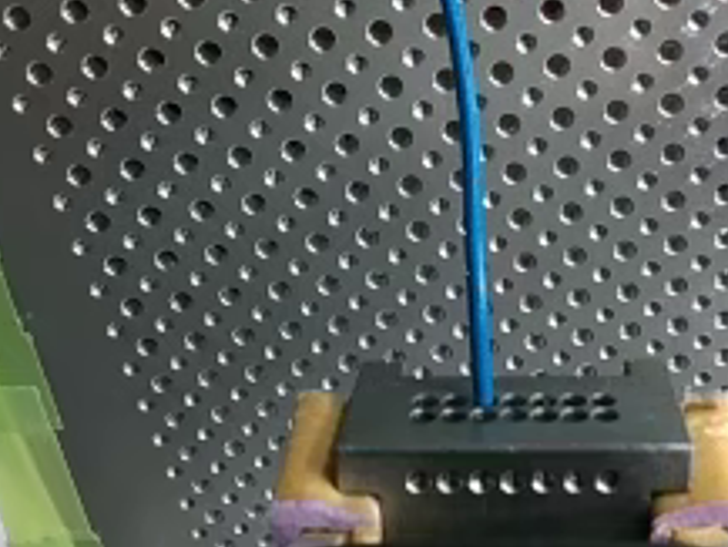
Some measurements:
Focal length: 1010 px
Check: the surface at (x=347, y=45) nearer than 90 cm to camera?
Yes.
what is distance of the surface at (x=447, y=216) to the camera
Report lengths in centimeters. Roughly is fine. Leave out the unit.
39
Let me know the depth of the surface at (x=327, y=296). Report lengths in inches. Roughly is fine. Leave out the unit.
16
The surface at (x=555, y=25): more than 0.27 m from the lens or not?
Yes.
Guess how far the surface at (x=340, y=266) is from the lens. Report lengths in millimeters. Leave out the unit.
407
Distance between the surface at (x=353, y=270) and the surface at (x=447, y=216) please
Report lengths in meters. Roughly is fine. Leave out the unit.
0.05
